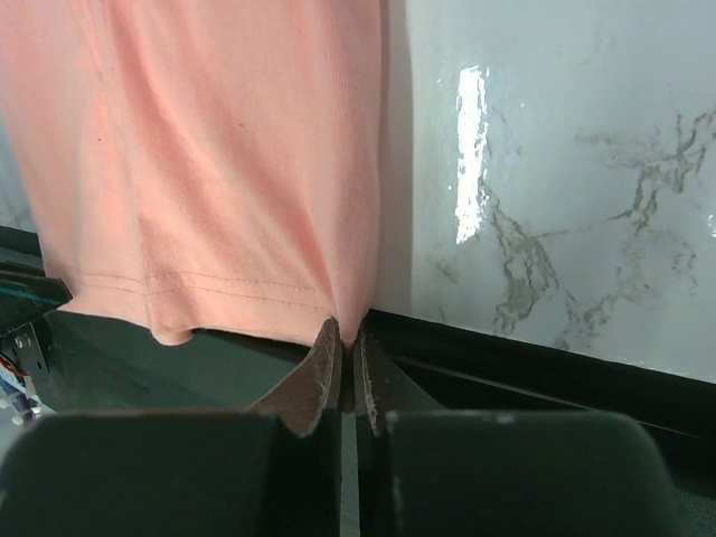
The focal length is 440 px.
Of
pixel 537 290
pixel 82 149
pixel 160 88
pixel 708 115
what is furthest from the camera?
pixel 82 149

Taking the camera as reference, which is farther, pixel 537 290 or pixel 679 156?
pixel 537 290

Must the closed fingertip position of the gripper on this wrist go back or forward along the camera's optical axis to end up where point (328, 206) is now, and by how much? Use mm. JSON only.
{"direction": "back", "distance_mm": 20}

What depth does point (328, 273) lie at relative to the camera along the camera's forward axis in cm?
14.4

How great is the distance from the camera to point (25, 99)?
20.9 cm

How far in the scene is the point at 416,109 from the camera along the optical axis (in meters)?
0.112

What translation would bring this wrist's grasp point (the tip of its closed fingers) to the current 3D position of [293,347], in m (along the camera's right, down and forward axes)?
(-0.022, 0.009, 0.020)

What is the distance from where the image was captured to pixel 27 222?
27.1 cm

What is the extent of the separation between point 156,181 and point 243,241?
1.68 inches

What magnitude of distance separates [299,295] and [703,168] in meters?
0.117

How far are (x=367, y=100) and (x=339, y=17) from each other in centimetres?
2.1

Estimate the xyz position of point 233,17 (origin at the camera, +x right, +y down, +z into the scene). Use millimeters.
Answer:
(-37, -76, 131)

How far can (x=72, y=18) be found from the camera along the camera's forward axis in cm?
17.0

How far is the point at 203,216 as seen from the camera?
16.4 centimetres

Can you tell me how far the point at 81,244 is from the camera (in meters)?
0.219

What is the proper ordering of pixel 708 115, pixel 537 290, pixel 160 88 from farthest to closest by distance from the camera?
pixel 160 88 → pixel 537 290 → pixel 708 115

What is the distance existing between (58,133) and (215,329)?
0.121 metres

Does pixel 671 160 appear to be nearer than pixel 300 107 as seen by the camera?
Yes

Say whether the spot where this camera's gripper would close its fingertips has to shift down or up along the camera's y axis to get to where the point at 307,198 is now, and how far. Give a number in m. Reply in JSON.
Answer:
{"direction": "up", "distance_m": 0.043}

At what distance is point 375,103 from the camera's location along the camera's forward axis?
116mm

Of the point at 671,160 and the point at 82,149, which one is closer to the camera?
the point at 671,160

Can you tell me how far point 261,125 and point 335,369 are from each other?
83 millimetres

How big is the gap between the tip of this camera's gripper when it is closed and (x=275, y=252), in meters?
0.038

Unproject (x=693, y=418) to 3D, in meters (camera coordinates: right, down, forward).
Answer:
(0.080, 0.035, 0.102)

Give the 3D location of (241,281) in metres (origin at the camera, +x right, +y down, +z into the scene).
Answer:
(-0.044, 0.005, 0.167)

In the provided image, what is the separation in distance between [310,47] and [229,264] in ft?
0.274

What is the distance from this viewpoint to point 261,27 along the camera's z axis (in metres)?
0.127
